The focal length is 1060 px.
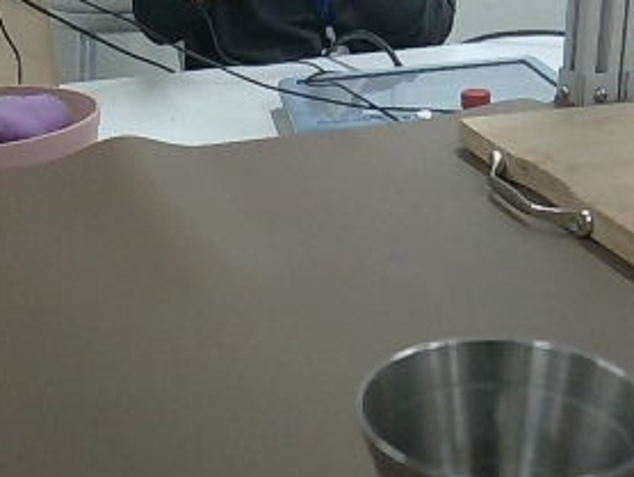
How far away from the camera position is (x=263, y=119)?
1156 millimetres

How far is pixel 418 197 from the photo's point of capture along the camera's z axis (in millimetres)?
603

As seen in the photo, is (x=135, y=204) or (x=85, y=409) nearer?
(x=85, y=409)

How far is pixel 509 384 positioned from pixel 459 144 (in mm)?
516

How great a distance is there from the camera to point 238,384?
41.1 centimetres

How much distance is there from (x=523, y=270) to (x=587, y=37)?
291 mm

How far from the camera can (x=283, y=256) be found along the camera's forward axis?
0.530 meters

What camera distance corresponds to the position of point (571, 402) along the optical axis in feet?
0.595

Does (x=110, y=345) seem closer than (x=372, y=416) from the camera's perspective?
No

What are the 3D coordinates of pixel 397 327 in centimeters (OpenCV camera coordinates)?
(3.5, 3.8, 45.4)

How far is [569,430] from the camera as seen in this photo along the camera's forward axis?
18.1 cm

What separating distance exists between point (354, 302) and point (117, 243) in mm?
146

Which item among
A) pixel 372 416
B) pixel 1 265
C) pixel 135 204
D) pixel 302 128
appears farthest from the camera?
pixel 302 128

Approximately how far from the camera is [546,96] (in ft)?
3.529

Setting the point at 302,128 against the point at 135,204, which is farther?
the point at 302,128

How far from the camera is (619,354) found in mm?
425

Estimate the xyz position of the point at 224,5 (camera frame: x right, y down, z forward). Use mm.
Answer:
(-134, -337, 1545)

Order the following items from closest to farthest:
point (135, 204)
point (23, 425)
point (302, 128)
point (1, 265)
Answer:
point (23, 425) < point (1, 265) < point (135, 204) < point (302, 128)

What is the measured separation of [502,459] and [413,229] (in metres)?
0.376

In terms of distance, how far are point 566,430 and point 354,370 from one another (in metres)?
0.240

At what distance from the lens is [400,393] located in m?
0.181

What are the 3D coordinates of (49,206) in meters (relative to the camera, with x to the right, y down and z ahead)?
(-0.155, -0.018, 0.609)

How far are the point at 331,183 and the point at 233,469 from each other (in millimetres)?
299
